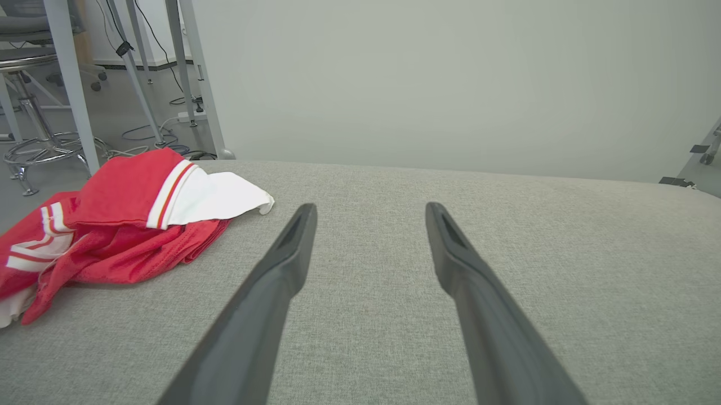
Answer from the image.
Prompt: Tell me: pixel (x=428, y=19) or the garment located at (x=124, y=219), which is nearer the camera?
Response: The garment located at (x=124, y=219).

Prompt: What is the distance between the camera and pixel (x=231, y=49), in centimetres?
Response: It's roughly 59.2 cm from the lens.

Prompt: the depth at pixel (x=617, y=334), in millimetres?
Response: That's 222 mm.

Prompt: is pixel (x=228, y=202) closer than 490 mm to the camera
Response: yes

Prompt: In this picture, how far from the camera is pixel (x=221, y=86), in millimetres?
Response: Approximately 641 mm.

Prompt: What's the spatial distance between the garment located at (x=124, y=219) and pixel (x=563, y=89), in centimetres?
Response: ~76.2 cm

